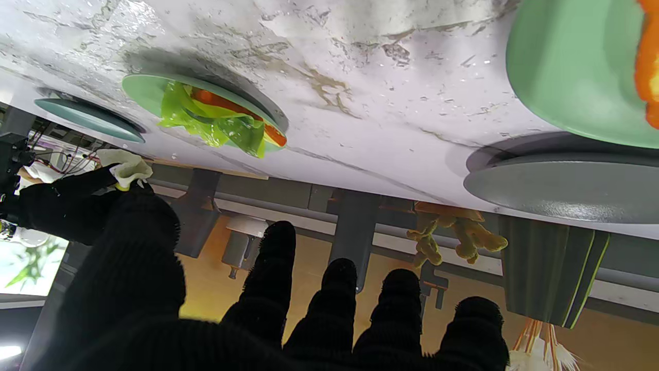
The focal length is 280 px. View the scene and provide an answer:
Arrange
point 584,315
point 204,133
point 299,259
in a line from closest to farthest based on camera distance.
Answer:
point 204,133 < point 584,315 < point 299,259

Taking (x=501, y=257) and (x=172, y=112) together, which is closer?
(x=172, y=112)

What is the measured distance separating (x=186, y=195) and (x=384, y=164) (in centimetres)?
67.7

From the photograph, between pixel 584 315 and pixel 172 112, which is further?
pixel 584 315

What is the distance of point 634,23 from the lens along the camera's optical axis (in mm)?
99

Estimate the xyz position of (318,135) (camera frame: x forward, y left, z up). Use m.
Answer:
(0.336, 0.000, 0.068)

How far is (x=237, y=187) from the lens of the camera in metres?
0.769

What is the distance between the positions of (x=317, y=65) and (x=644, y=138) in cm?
19.1

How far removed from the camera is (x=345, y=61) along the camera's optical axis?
0.186 metres

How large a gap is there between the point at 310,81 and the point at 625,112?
187mm

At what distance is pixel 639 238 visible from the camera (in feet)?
1.249

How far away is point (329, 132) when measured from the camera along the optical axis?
31.9cm

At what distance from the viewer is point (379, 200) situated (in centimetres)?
57.5

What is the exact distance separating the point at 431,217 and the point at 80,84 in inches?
23.55

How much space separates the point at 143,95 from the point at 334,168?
276 millimetres

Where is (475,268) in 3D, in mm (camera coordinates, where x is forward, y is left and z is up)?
(475, -267, -128)

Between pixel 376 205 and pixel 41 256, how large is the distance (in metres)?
2.393

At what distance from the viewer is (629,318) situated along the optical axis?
377 millimetres

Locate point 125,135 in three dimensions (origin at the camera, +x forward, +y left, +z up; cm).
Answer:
(60.4, 41.6, 12.2)

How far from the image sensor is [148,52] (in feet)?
0.822

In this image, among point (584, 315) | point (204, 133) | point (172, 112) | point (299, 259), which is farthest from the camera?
point (299, 259)

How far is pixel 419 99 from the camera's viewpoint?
205 millimetres

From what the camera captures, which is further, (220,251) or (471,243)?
(220,251)
